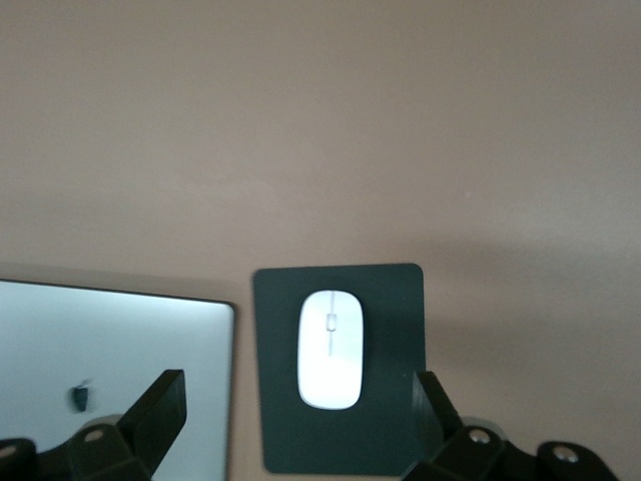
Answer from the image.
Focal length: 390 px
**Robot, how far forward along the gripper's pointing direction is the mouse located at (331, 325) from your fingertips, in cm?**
About 18.3 cm

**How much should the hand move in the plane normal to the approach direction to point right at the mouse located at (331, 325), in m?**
Right 0.017 m / down 0.026 m

